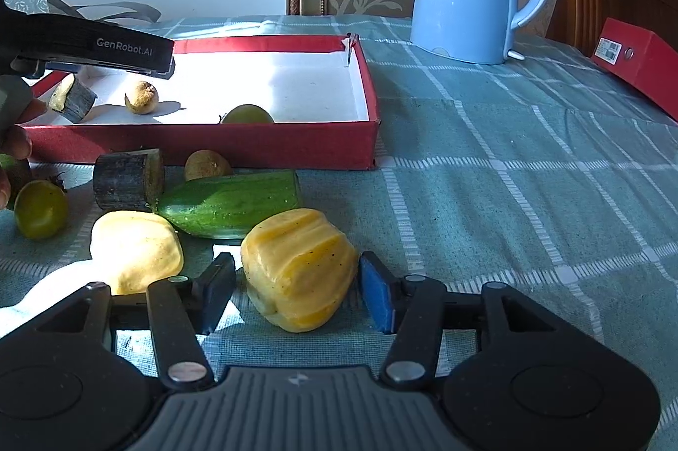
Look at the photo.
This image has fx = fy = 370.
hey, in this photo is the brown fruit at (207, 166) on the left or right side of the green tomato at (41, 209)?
right

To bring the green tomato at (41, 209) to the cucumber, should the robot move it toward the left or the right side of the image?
right

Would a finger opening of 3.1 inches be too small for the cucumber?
nope

